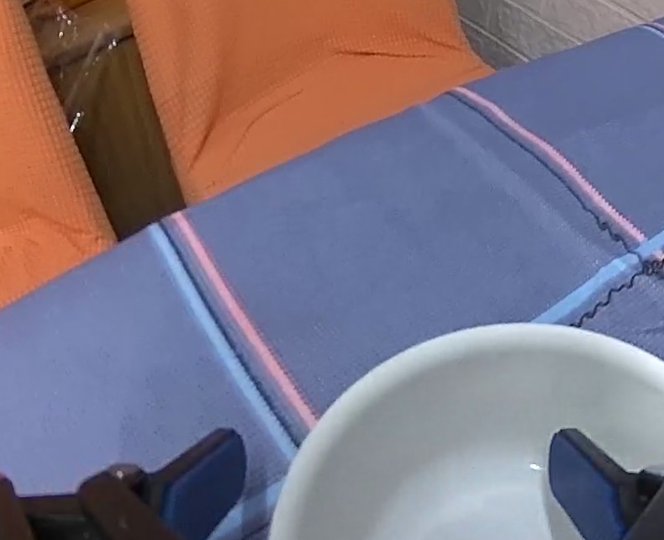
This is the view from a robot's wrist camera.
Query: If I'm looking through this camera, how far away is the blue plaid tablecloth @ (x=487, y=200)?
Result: Approx. 23.7cm.
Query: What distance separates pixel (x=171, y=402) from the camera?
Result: Approx. 19.1cm.
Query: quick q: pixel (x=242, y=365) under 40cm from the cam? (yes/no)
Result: Yes.
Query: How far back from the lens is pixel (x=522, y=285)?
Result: Approx. 21.1cm.
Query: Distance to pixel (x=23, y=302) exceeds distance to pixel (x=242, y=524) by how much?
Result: Approx. 5.4cm.
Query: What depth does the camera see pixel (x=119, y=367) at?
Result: Approx. 20.0cm.
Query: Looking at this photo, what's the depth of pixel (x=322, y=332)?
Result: Approx. 20.5cm.
